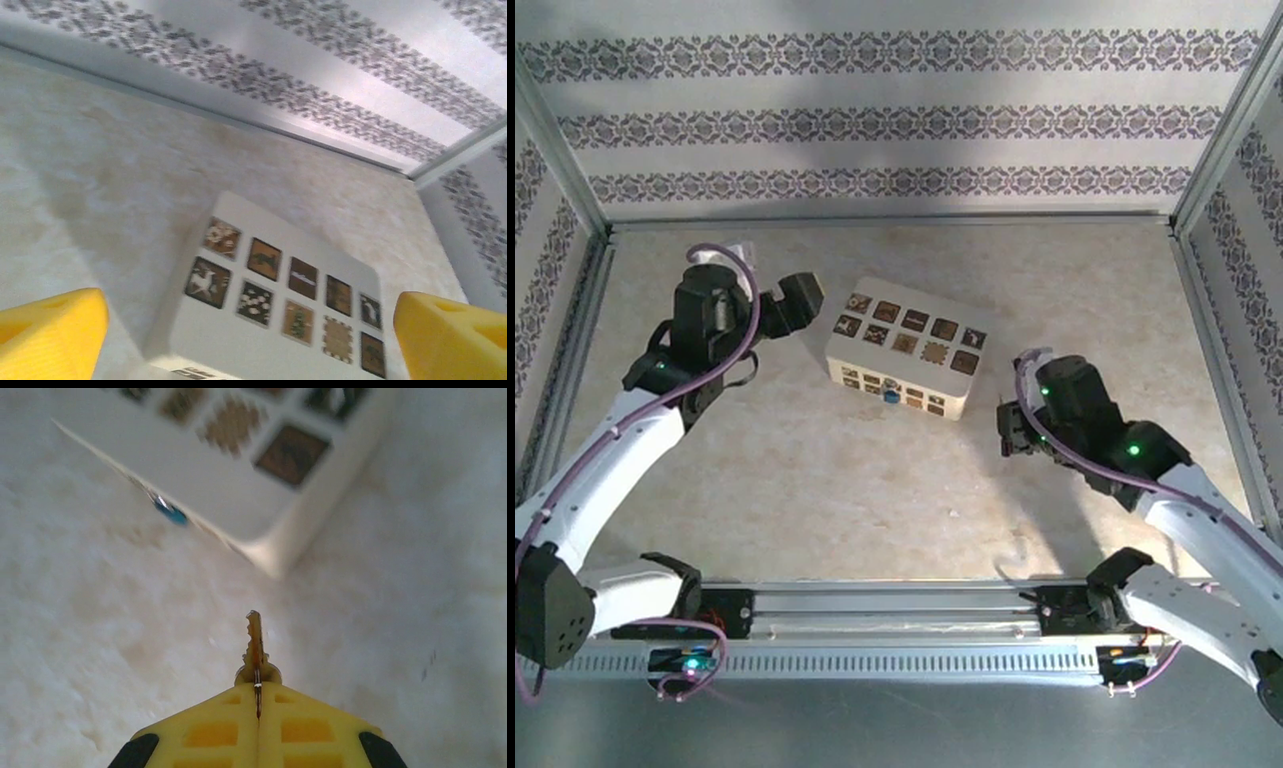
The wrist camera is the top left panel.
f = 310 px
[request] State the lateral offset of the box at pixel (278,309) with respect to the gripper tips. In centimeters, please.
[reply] Looks like 2.8 cm to the right.
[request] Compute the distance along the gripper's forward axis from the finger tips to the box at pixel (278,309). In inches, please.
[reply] 6.1 in from the fingertips.
